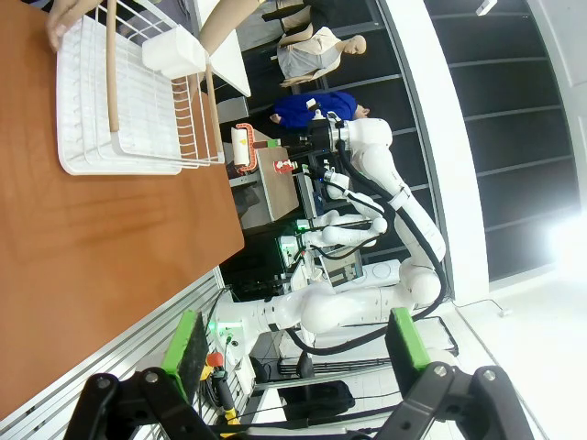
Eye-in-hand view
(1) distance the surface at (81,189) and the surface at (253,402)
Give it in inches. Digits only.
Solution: 38.0
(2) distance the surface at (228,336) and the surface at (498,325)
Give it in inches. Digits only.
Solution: 128.0
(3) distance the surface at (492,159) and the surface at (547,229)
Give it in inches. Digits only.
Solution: 50.6
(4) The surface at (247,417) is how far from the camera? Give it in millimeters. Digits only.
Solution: 979
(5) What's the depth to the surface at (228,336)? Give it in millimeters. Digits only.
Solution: 1002
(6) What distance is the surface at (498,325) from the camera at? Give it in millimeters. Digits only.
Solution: 3024
